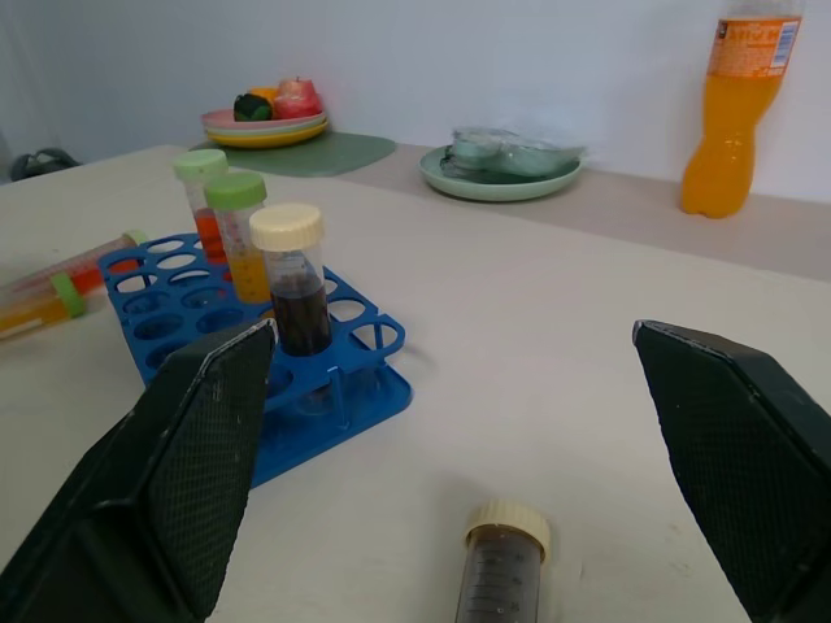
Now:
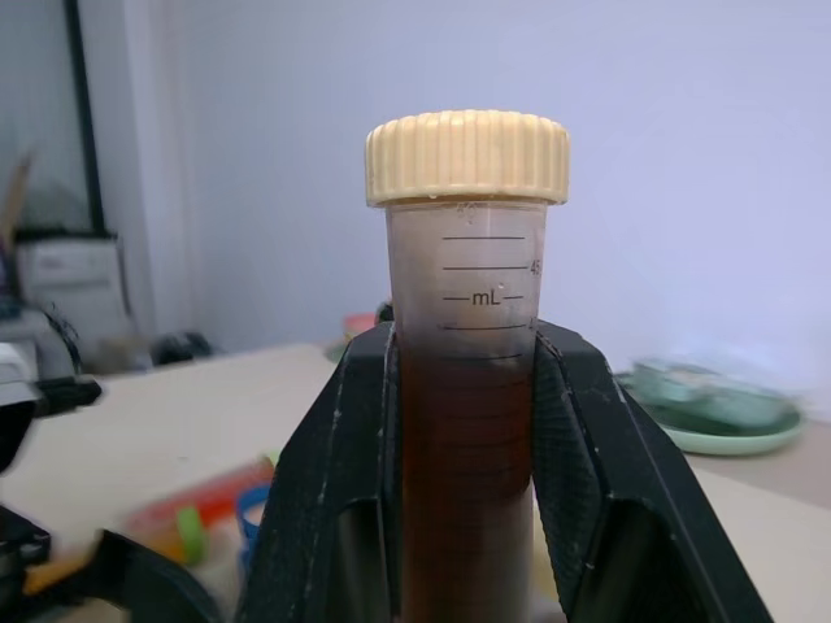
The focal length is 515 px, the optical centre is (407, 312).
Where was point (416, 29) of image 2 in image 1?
out of view
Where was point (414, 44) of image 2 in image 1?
out of view
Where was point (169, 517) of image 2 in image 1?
[45, 282]
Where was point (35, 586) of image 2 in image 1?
out of view
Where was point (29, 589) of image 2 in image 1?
out of view
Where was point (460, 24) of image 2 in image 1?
out of view
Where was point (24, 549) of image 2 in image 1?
out of view
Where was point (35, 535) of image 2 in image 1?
out of view
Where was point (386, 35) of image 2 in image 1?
out of view
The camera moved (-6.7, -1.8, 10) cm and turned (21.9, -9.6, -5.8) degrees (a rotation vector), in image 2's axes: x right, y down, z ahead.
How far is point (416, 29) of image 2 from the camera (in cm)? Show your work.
Same point in image 1: out of view, so can't triangulate
Depth by eye ≈ 80.7 cm
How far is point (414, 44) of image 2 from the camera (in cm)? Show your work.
Same point in image 1: out of view, so can't triangulate
Depth by eye ≈ 81.0 cm
